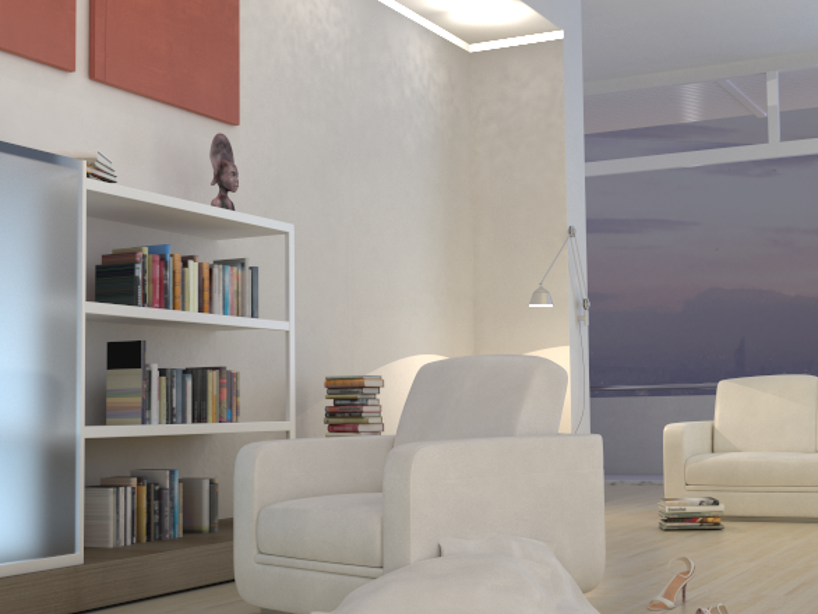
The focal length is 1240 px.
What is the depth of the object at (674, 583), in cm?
417.4
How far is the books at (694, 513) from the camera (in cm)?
678.9
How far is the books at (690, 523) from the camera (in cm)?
678.5
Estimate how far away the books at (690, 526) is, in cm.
678.4
